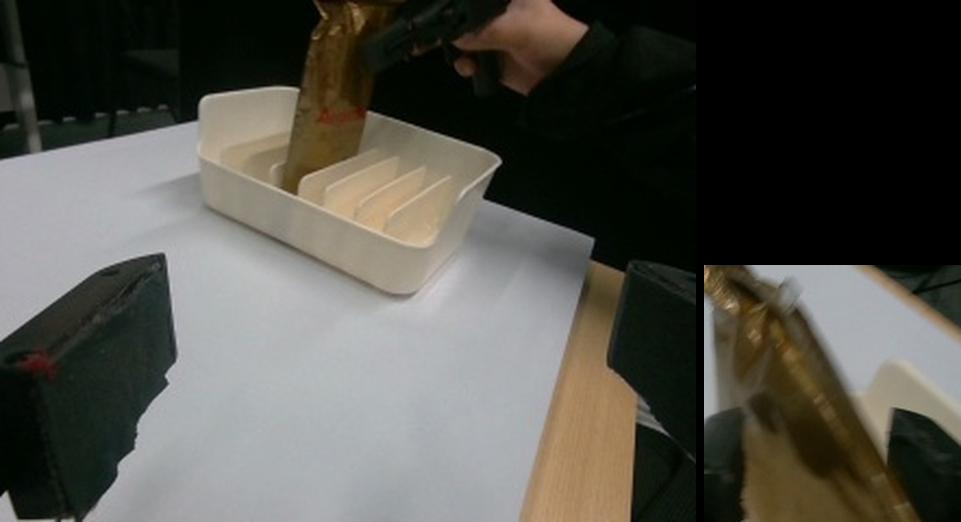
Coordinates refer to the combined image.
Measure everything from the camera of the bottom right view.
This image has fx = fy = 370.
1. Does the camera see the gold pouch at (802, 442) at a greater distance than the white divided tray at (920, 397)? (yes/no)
no
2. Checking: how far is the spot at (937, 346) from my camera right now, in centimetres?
38.4
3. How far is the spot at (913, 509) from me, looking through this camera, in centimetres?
8.3
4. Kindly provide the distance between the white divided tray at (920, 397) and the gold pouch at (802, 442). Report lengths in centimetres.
13.9
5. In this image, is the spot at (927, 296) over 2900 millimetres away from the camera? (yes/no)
no
